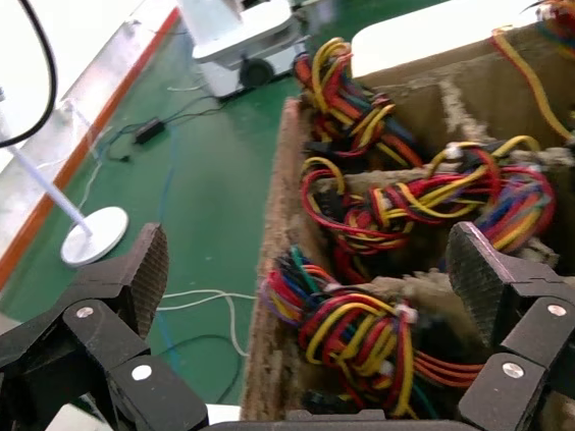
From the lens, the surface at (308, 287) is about 192 millimetres away.
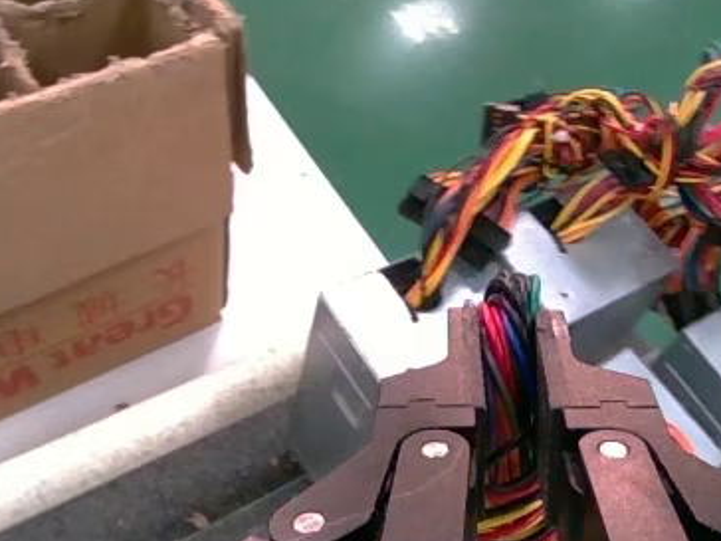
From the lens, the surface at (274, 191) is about 773 millimetres away.
